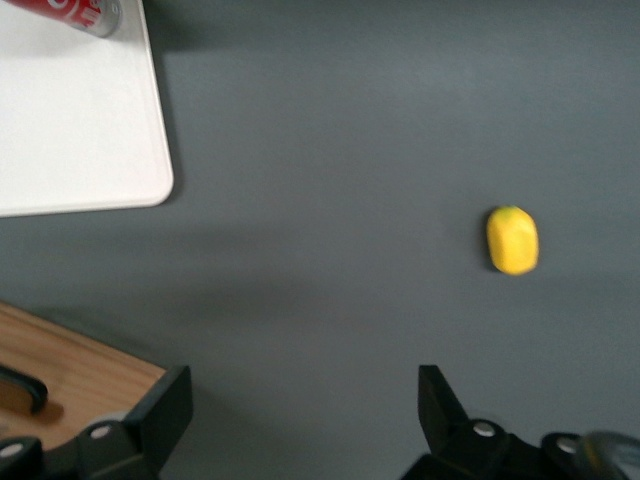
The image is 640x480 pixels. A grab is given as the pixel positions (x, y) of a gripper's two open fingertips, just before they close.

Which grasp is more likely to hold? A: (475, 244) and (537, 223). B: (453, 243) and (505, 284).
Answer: A

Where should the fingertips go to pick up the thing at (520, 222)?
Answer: [[496, 270], [520, 202]]

